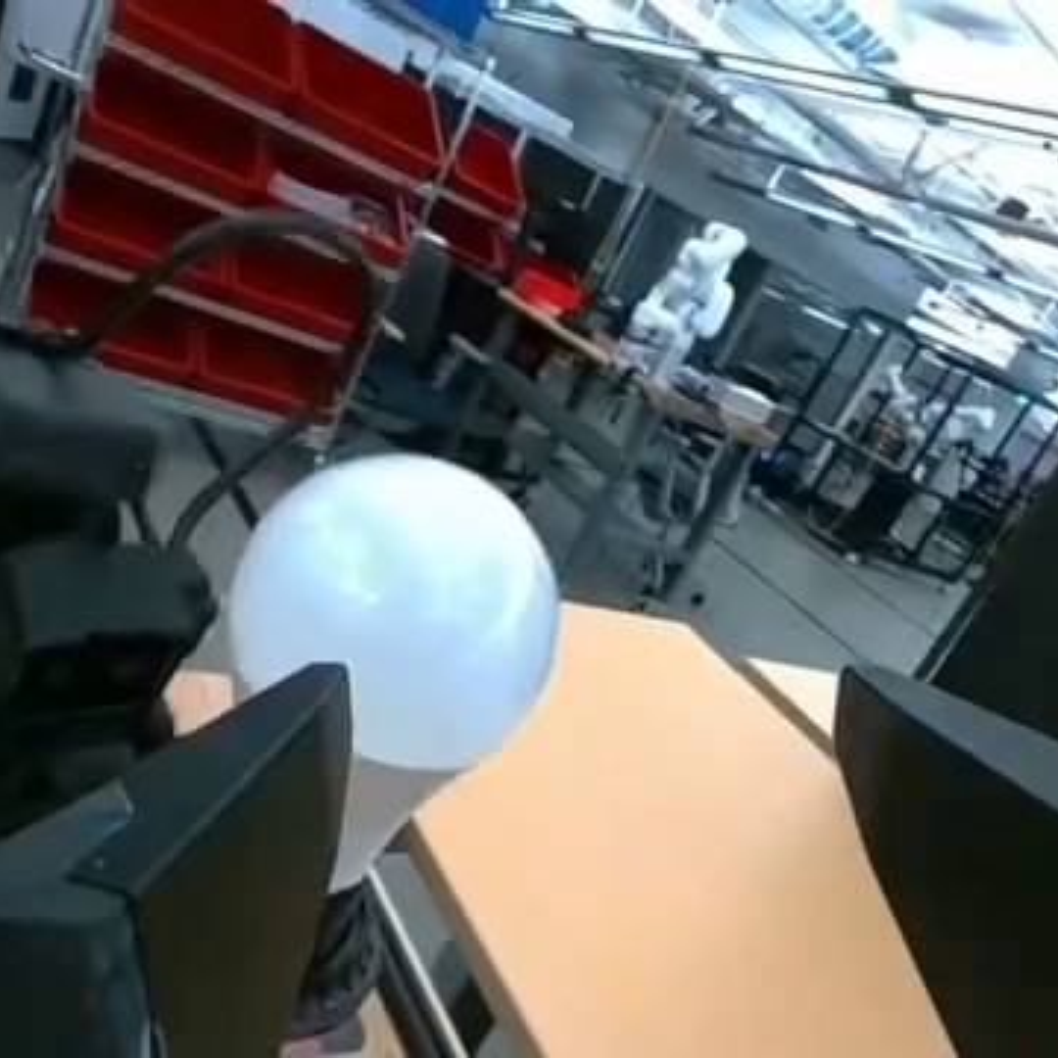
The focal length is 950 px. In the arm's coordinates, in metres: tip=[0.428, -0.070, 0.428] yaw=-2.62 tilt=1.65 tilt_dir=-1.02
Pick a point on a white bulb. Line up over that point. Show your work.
White bulb: pixel (389, 648)
Where the gripper would land: below the picture
Error right in the picture ~ -0.023 m
Error up in the picture ~ 0.049 m
Picture right, in the arm's axes = (cos(yaw), sin(yaw)) = (cos(-2.62), sin(-2.62)) = (-0.867, -0.498)
Picture up, in the arm's axes = (-sin(yaw), cos(yaw)) = (0.498, -0.867)
Move = error right * picture right + error up * picture up = -0.023 * (-0.867, -0.498) + 0.049 * (0.498, -0.867) = (0.044, -0.031) m
New position = tip + move = (0.428, -0.070) + (0.044, -0.031) = (0.472, -0.101) m
Distance to move = sqrt(0.044**2 + (-0.031)**2) = 0.054 m
Lined up already (within 0.02 m)? 0.054 >= 0.02, so no
